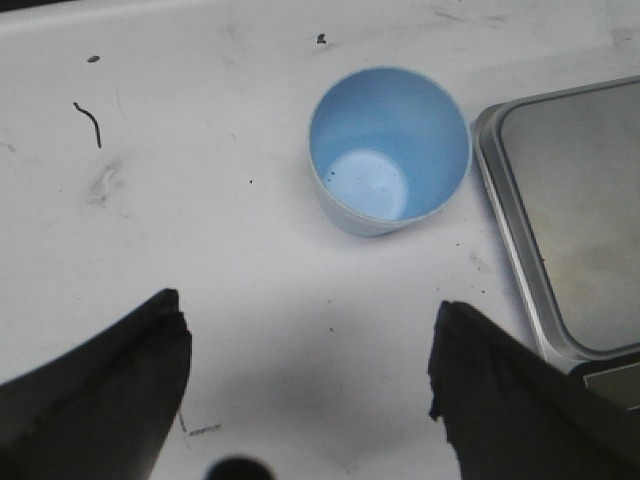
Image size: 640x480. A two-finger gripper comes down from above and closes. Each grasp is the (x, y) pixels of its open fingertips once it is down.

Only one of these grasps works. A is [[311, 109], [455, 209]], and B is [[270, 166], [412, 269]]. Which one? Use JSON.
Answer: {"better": "A", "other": "slips"}

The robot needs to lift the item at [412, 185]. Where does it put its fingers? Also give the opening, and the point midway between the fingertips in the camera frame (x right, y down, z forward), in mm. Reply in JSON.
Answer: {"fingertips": [[301, 123], [461, 198]], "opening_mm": 90, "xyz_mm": [31, -30, 251]}

